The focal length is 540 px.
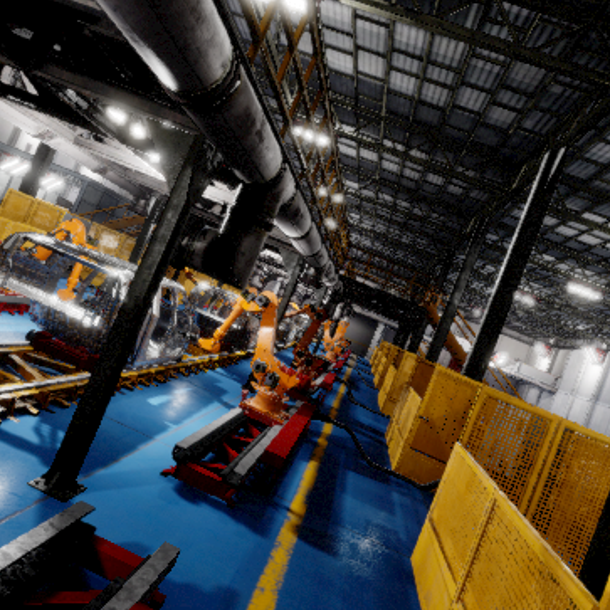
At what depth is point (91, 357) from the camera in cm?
796

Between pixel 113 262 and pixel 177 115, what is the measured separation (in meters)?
3.92

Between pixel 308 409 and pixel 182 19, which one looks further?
pixel 308 409

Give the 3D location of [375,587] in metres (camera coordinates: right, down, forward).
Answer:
(0.71, 2.80, 5.55)

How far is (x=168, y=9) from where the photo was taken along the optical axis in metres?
2.42

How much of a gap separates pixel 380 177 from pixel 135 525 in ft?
71.1

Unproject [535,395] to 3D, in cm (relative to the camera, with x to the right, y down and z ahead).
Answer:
(2294, 890, 5387)

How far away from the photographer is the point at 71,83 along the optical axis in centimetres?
507

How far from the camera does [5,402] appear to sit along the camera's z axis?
19.4 feet

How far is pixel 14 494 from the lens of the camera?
452cm

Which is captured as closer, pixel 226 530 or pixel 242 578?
pixel 242 578

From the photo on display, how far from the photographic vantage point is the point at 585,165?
49.9 ft

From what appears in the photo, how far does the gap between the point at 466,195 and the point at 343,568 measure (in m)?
19.1

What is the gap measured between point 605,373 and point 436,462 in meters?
35.9

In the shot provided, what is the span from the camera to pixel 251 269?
18.9 feet

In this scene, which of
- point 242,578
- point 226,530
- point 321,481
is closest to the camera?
point 242,578

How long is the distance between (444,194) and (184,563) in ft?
69.0

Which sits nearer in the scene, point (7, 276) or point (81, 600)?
point (81, 600)

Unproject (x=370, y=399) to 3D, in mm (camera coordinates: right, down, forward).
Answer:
(2553, 3594, 21094)

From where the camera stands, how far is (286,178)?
5625 mm

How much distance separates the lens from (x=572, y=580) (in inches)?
118

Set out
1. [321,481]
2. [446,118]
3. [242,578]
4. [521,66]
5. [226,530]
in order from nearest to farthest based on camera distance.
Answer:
[242,578] → [226,530] → [321,481] → [521,66] → [446,118]

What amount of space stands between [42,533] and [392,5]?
999cm
